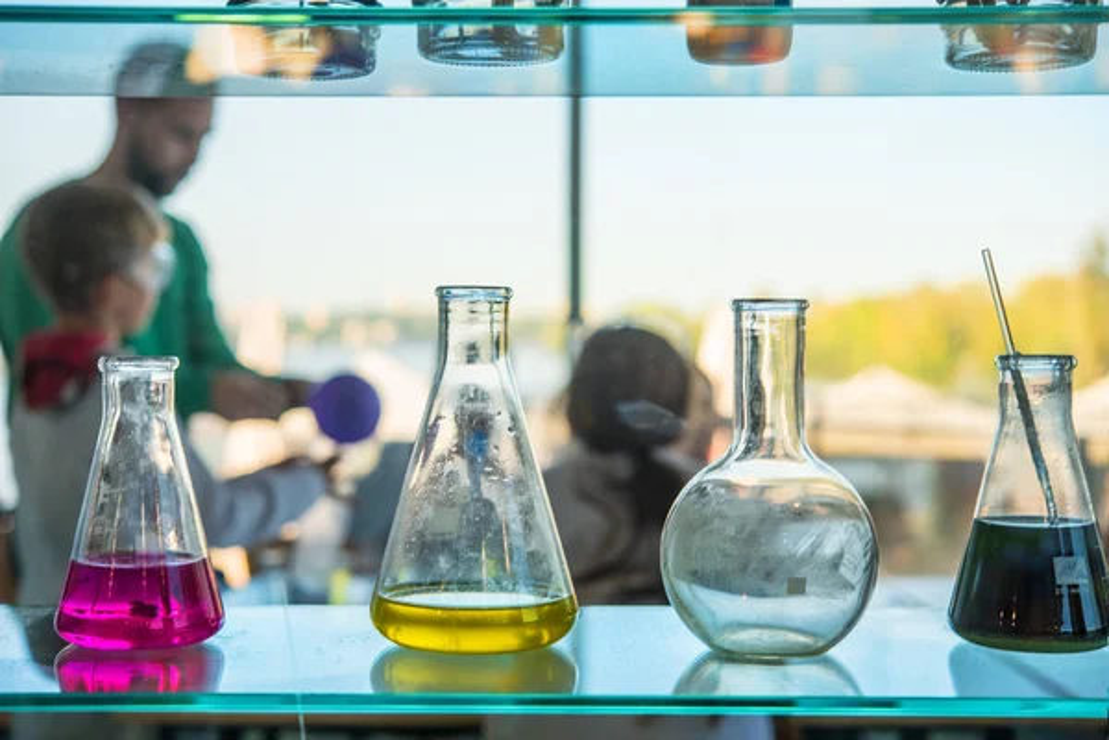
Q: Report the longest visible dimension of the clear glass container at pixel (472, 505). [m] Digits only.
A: 0.180
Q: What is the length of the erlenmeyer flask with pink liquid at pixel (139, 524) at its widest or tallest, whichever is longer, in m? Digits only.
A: 0.143
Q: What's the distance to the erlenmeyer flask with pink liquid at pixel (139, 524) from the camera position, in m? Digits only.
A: 0.967
